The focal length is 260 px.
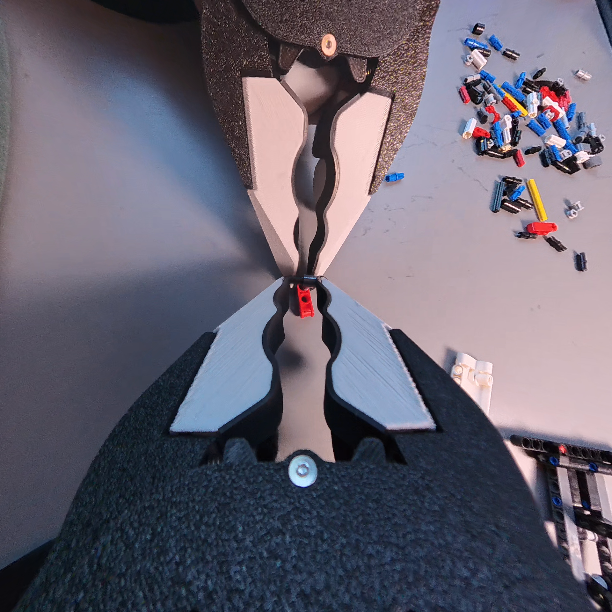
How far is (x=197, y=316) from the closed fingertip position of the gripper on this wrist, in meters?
0.068

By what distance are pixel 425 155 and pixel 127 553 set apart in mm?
272

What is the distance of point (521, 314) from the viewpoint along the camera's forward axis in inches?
7.96

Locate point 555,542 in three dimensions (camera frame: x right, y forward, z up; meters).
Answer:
(0.167, 0.172, -0.158)

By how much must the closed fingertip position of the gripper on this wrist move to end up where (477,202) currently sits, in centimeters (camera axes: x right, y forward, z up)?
(14.4, 6.3, 7.2)

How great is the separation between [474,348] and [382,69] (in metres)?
0.178

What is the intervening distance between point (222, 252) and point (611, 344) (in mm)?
319

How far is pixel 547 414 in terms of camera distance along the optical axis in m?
0.189

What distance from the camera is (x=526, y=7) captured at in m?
0.285

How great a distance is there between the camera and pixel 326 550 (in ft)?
0.137

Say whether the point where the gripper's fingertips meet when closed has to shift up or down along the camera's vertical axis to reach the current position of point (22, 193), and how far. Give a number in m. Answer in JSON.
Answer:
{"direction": "up", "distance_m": 0.050}

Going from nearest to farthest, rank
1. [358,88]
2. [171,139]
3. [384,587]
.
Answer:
[384,587] → [358,88] → [171,139]

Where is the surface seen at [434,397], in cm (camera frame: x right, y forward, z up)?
(3.6, 7.1, -2.5)

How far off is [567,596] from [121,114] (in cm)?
26.9

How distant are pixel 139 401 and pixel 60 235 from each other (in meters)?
0.140

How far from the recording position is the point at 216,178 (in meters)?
0.174

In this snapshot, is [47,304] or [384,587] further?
[47,304]

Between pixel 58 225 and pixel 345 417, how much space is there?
0.189 m

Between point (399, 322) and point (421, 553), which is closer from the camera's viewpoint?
point (421, 553)

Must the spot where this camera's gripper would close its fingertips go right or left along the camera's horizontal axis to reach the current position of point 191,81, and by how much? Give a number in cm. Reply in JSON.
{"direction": "left", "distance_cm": 8.2}

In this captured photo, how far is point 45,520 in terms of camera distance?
0.400 feet

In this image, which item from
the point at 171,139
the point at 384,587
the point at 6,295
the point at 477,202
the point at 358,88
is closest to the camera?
the point at 384,587

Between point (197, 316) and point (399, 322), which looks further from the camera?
point (399, 322)

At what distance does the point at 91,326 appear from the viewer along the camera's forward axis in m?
0.142

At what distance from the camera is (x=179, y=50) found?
0.187 metres

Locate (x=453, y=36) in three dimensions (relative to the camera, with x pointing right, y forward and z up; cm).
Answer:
(14.4, 25.1, 26.3)

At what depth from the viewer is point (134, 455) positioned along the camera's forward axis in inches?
2.28
